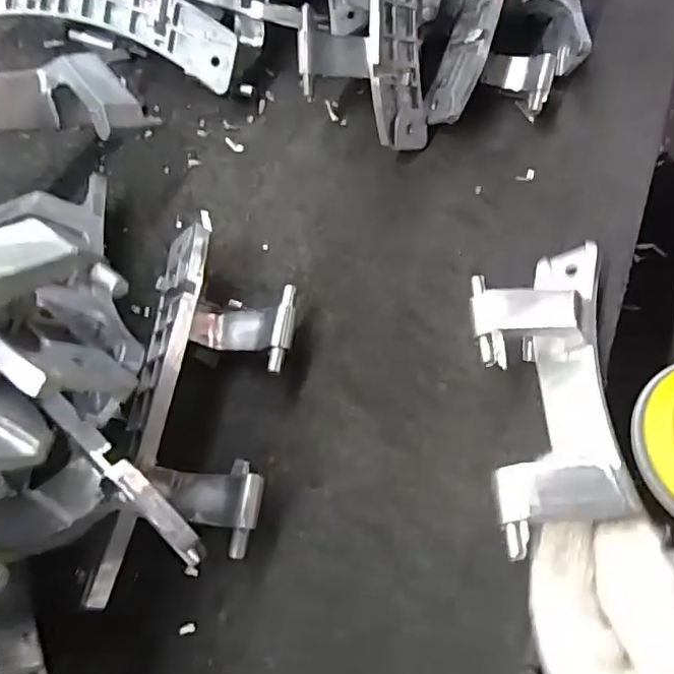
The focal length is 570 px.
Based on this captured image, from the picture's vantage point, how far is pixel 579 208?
276mm

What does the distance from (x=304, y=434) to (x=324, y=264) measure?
8.4cm

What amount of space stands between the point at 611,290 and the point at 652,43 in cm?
17.9

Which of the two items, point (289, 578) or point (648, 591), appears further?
point (289, 578)

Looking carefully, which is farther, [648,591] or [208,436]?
[208,436]

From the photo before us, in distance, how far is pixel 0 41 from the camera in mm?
355

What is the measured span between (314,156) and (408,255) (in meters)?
0.077

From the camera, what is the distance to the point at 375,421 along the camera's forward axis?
0.244 m

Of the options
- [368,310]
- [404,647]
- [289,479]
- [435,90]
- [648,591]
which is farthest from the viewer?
[435,90]

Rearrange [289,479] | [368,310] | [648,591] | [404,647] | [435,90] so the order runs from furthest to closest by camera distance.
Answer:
[435,90] > [368,310] > [289,479] > [404,647] > [648,591]

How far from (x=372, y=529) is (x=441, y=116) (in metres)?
0.202

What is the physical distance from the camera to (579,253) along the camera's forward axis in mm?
249

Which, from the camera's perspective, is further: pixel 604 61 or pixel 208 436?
pixel 604 61

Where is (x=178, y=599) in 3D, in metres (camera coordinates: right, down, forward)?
(-0.058, 0.099, 0.226)

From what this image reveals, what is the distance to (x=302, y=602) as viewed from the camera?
22.0 cm

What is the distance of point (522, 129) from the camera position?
0.980 ft

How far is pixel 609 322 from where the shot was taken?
0.833 ft

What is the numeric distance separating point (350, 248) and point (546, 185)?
0.352 ft

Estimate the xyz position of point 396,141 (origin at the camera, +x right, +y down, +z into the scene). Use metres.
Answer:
(0.032, -0.099, 0.288)

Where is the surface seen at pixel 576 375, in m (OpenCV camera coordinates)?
(0.101, 0.016, 0.227)

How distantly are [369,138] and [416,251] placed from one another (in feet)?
0.244

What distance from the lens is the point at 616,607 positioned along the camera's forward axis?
0.579 ft

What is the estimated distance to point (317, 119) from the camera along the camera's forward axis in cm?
31.3
